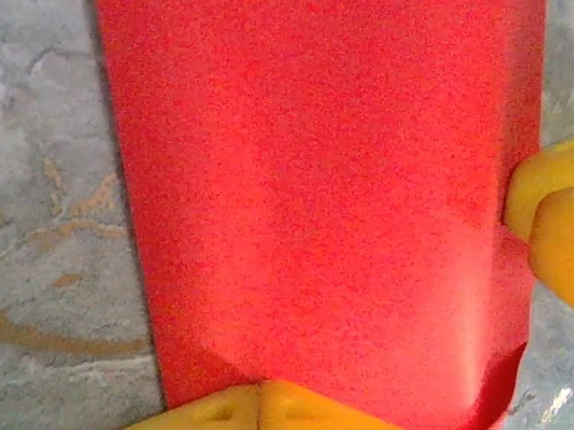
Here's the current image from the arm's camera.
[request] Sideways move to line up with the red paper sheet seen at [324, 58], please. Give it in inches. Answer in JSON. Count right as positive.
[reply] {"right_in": 0.4}
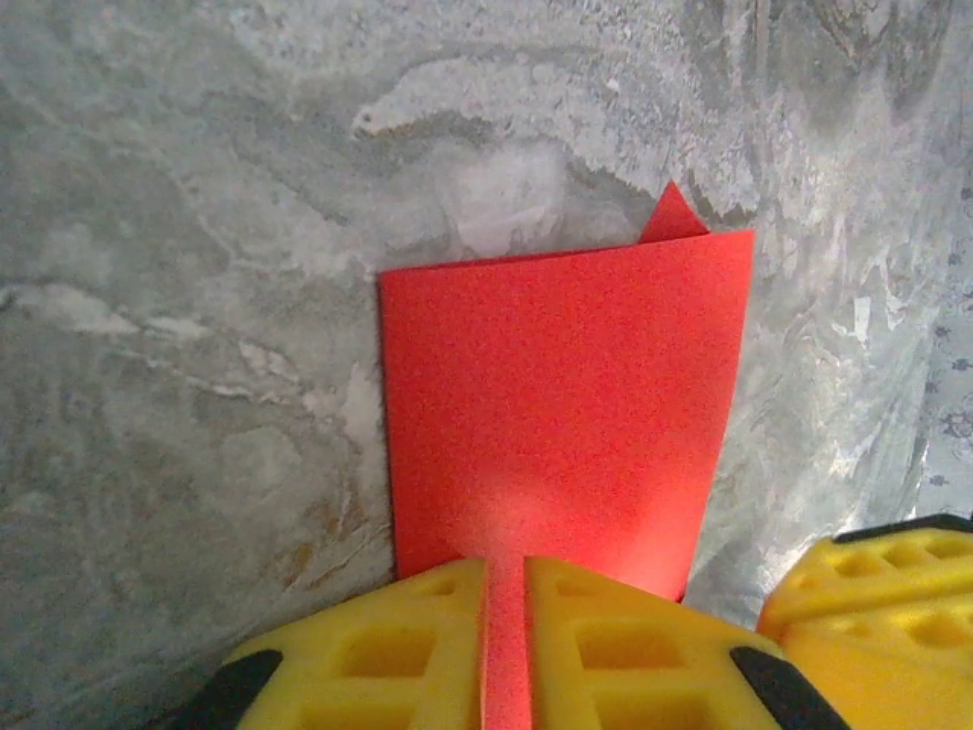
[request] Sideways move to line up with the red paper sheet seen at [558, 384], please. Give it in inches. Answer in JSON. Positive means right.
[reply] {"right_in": 0.4}
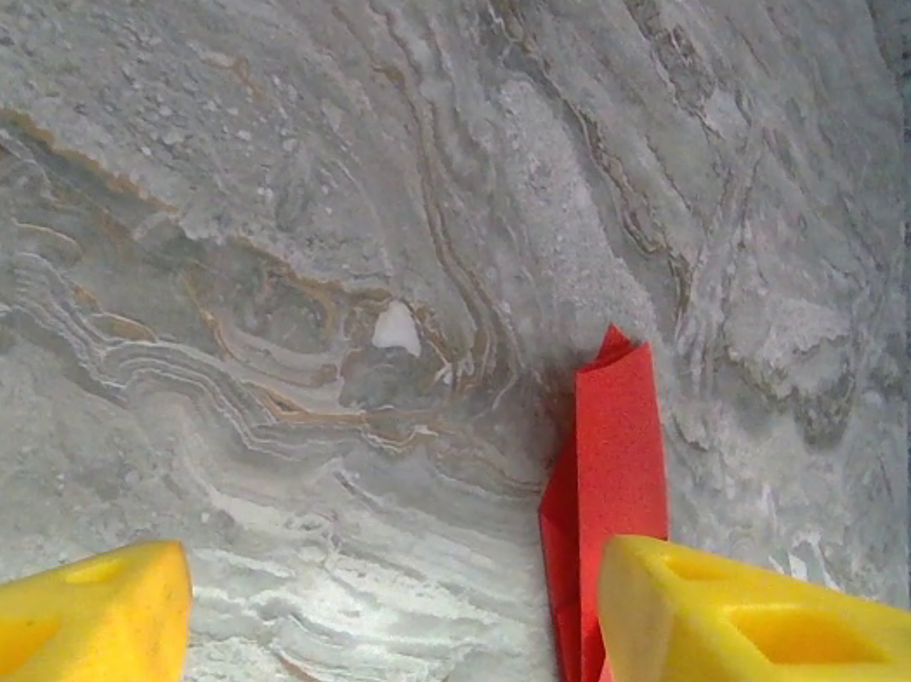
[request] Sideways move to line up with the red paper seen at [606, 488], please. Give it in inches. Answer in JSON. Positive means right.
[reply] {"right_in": 3.6}
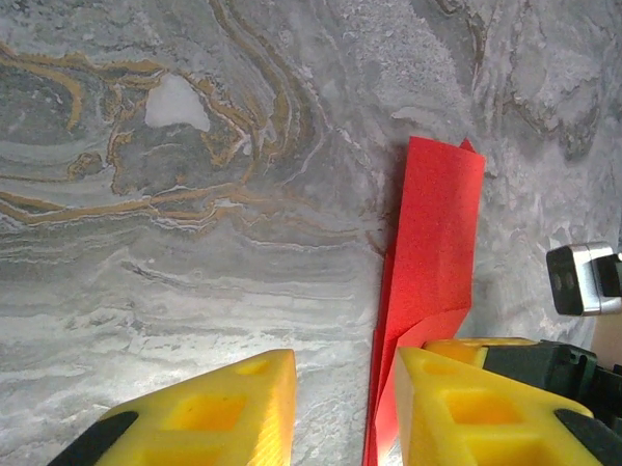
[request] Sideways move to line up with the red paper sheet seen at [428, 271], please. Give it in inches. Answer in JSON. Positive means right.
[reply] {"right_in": 1.9}
